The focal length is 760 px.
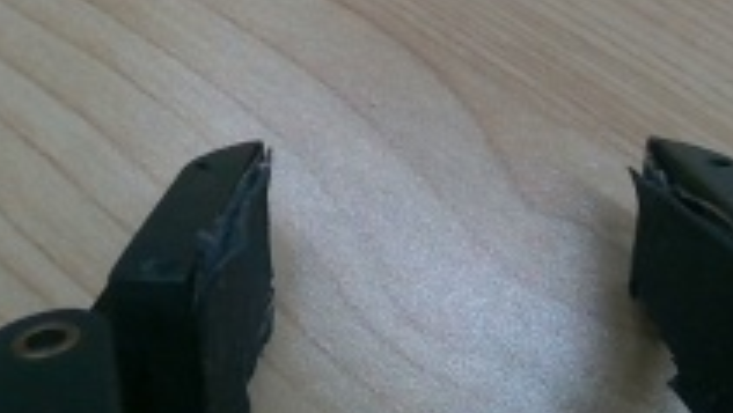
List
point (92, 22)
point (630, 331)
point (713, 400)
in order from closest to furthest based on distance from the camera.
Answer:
point (713, 400)
point (630, 331)
point (92, 22)

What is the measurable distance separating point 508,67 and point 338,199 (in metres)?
0.037

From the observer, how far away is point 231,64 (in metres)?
0.128

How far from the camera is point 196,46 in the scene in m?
0.129

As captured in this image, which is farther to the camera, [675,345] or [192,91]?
[192,91]

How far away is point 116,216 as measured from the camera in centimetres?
11.9

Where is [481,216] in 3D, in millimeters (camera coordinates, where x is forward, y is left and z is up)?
(116, -18, -1)

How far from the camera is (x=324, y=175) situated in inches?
4.72

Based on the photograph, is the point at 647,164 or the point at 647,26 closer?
the point at 647,164

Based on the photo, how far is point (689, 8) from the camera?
12.7 centimetres

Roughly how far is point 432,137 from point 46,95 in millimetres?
65

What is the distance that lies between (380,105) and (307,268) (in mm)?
30

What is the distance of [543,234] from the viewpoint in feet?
0.377

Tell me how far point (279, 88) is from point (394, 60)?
20mm

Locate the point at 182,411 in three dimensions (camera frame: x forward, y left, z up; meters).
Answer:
(0.070, 0.017, -0.018)

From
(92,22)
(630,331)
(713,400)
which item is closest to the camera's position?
(713,400)

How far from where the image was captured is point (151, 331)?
0.068 m

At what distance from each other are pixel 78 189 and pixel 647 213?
0.281 ft

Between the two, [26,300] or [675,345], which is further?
[26,300]

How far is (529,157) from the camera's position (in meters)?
0.119

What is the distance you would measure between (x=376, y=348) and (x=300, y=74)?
47 millimetres

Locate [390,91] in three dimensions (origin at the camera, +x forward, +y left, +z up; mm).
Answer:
(124, -4, 19)

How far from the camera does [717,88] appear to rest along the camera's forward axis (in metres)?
0.122
